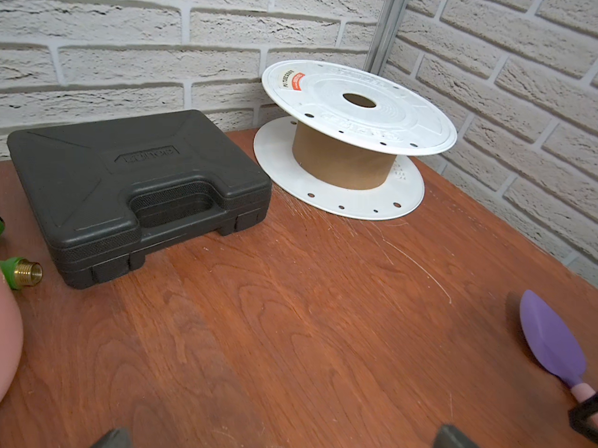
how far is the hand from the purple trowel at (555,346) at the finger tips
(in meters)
0.412 meters

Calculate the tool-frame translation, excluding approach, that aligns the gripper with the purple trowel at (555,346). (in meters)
right 0.312 meters; down 0.160 meters

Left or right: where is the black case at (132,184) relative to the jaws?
left

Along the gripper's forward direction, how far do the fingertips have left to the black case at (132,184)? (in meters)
0.250 meters

